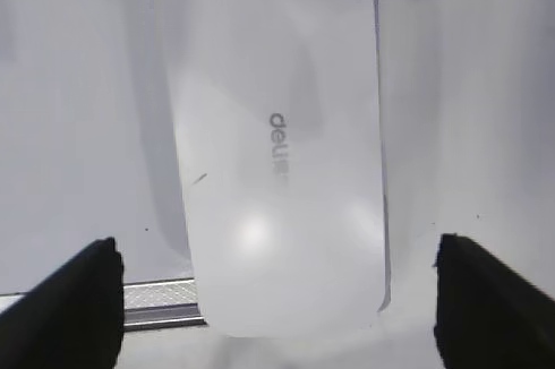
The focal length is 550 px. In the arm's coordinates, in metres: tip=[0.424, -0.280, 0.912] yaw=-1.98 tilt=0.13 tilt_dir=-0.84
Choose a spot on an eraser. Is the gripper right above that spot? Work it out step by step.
Eraser: at (272, 121)
Spot straight below the gripper: (265, 186)
Error right in the image ≈ 0.002 m
Error up in the image ≈ 0.020 m
Image right, in the arm's axes = (cos(yaw), sin(yaw)) = (cos(-1.98), sin(-1.98)) = (-0.398, -0.917)
Image up, in the arm's axes = (-sin(yaw), cos(yaw)) = (0.917, -0.398)
Move = error right × image right + error up × image up = 0.002 × (-0.398, -0.917) + 0.020 × (0.917, -0.398) = (0.018, -0.010) m
Target = tip + move = (0.424, -0.280) + (0.018, -0.010) = (0.442, -0.290) m
Length of the move = √(0.018² + (-0.010)²) = 0.021 m
Lined up (within 0.02 m)? 0.021 ≥ 0.02, so no
